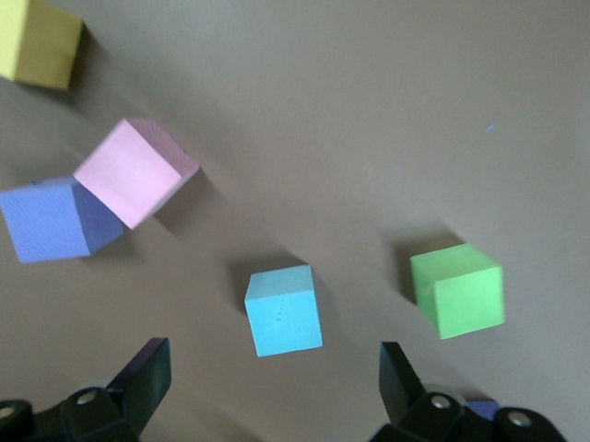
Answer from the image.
Question: Estimate the distance from the fingertips to the light blue block at 284,310. (in cm) Digits only.
Answer: 15.2

